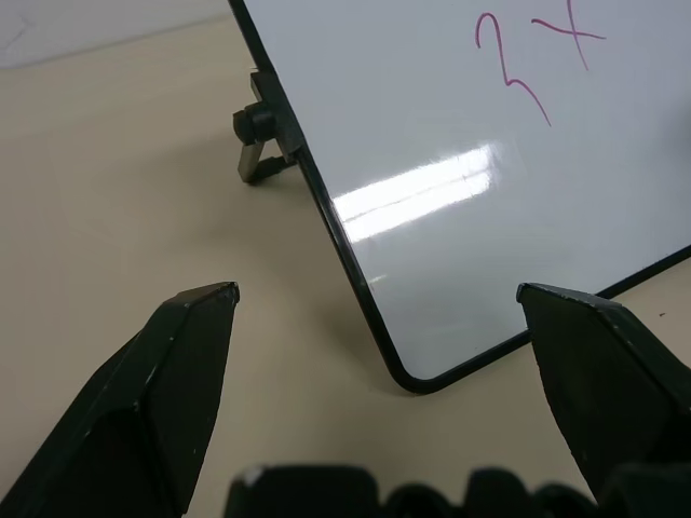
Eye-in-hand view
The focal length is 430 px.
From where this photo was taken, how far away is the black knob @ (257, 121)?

Along the camera's viewing axis, the black knob @ (257, 121) is 0.132 metres out.

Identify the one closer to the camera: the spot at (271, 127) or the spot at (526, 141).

Looking at the spot at (271, 127) and the spot at (526, 141), the camera sits closer to the spot at (271, 127).

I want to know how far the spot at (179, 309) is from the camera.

In camera coordinates, the spot at (179, 309) has a depth of 0.076 metres.

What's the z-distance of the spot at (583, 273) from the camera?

The camera sees the spot at (583, 273) at a depth of 0.164 metres.

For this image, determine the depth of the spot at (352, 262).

The camera depth at the spot at (352, 262) is 0.145 metres.

